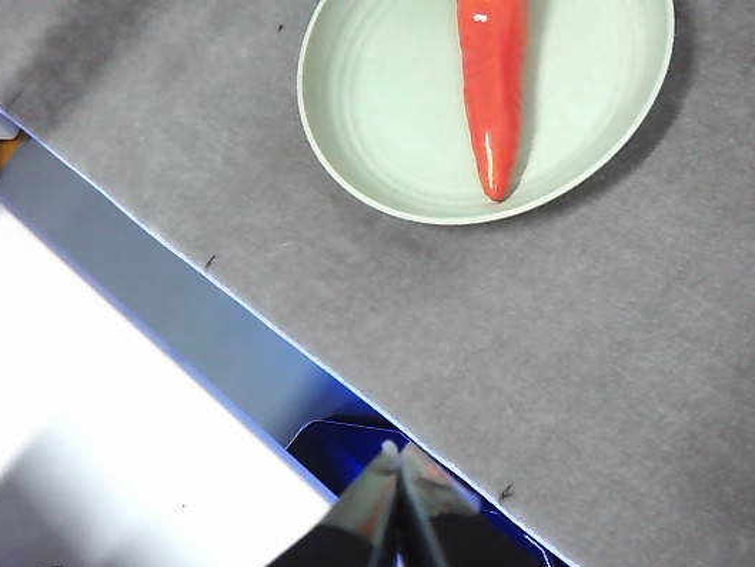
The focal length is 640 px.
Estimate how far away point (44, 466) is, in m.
0.380
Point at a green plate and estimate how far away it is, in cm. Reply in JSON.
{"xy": [391, 114], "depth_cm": 37.2}
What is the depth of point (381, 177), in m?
0.360
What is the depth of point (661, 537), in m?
0.284
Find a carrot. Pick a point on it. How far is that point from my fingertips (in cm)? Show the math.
Where the fingertips would meet: at (400, 465), depth ≈ 13.4 cm
Carrot: at (491, 87), depth ≈ 32.5 cm
Ahead = object depth − fingertip depth = 32.5 − 13.4 = 19.1 cm
Right of the fingertips ≈ 4.6 cm
Down from the fingertips ≈ -15.3 cm
Total distance = √(ahead² + right² + down²) = √(19.1² + 4.6² + (-15.3)²) = 24.9 cm
